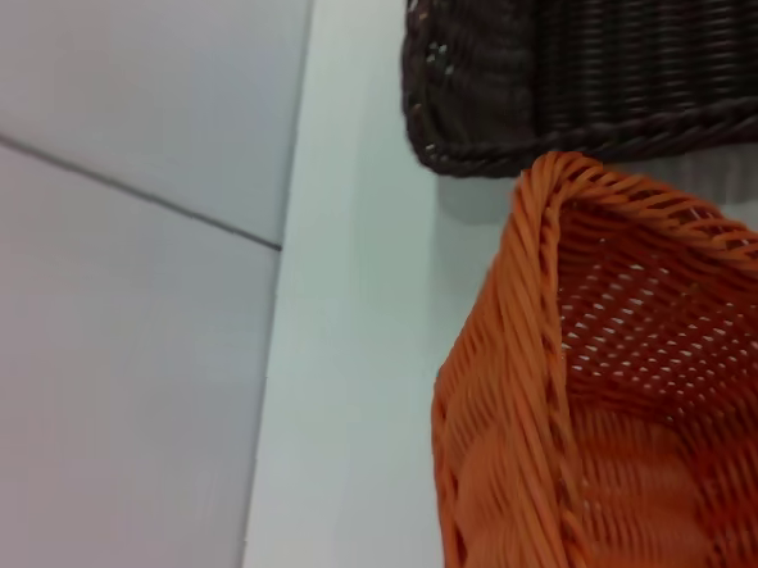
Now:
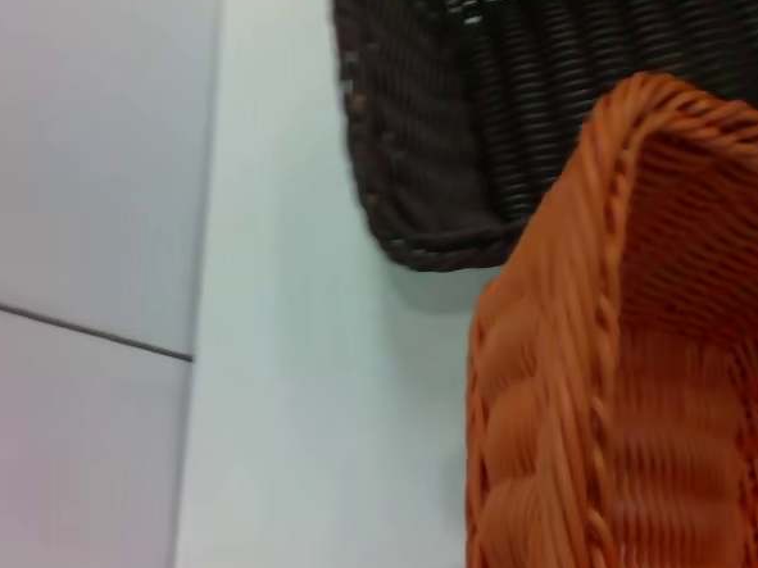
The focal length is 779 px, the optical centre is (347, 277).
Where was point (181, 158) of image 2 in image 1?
[277, 72]
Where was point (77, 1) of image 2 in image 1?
out of view
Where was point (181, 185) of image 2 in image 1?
[277, 96]
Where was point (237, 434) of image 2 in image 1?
[321, 312]
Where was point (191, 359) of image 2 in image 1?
[280, 248]
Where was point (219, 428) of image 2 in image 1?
[306, 308]
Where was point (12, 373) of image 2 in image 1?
[137, 244]
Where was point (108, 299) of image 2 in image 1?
[214, 191]
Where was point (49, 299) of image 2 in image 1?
[166, 187]
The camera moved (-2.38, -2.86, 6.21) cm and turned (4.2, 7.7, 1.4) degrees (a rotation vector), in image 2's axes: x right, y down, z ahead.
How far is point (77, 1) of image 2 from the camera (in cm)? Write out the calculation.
In image 1: out of view, so can't triangulate
Depth ≈ 44.7 cm
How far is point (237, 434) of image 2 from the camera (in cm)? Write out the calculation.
In image 1: (321, 312)
Lens distortion: small
With the camera's turn undone = (321, 312) rotated by (-4.2, -7.7, -1.4) degrees = (216, 372)
Disparity in y = 372 - 434 = -62 px
Pixels from centre = 372 - 277 = 95 px
Depth = (focal length · move down - pixels from centre · move ahead) / disparity = (779 · (-2.86) - 95 · 6.21) / (-62) = (-2227.94 - 589.95) / (-62) = -2817.89 / (-62) = 45.4 cm
